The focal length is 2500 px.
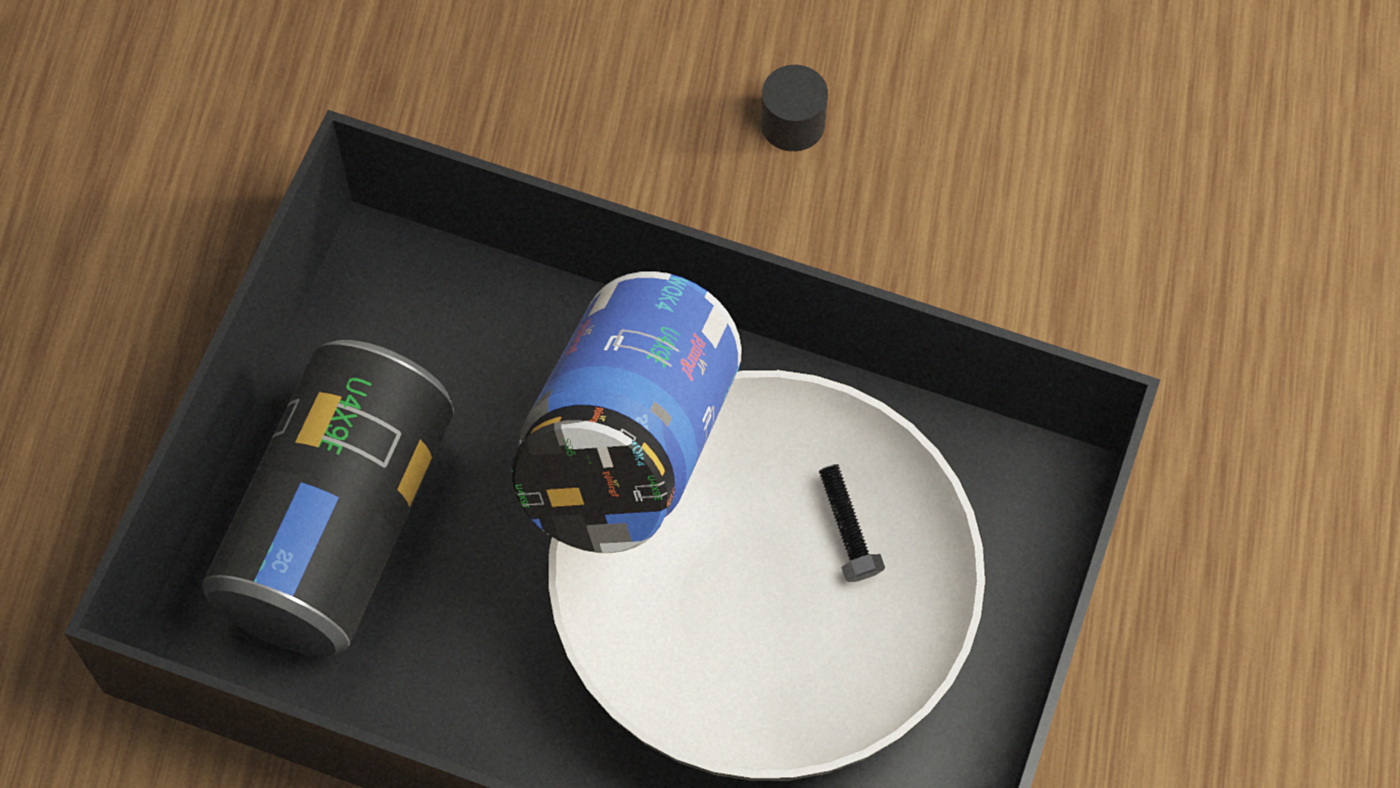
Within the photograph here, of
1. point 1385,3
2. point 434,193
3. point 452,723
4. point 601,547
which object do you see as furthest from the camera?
point 1385,3

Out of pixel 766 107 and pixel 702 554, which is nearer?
pixel 702 554

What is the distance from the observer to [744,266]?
1.081 m

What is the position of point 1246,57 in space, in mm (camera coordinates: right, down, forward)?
(263, -162, 1203)

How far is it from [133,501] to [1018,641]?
37.7cm

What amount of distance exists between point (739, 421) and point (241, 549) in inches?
8.69

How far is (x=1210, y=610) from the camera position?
3.550ft

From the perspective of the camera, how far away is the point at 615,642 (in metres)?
1.055

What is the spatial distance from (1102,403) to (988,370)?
5.1 cm

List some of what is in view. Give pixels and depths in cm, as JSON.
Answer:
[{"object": "jar", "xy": [626, 413], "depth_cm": 95.3}, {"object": "can", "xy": [329, 498], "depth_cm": 102.9}]

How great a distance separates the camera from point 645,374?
968mm

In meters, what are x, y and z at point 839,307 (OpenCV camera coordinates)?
(0.060, -0.037, 1.083)

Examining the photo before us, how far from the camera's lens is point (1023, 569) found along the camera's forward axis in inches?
42.77

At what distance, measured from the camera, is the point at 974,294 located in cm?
114.7

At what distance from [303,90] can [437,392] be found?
0.207 meters

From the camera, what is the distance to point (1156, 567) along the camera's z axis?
1.090m

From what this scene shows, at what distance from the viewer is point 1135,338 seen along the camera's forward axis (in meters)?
1.138

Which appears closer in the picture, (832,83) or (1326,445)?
(1326,445)
